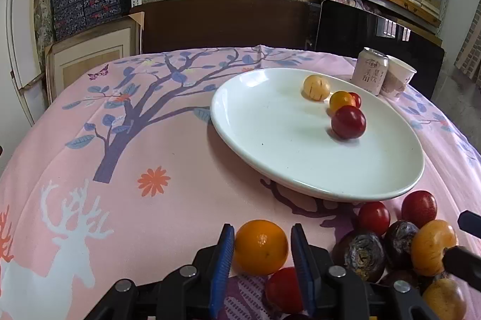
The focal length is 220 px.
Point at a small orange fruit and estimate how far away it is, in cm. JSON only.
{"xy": [261, 247], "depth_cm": 11.6}
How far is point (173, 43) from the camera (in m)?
0.847
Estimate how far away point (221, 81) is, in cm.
32.3
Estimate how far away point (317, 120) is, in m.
0.267
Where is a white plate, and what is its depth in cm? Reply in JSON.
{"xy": [265, 143], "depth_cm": 22.1}
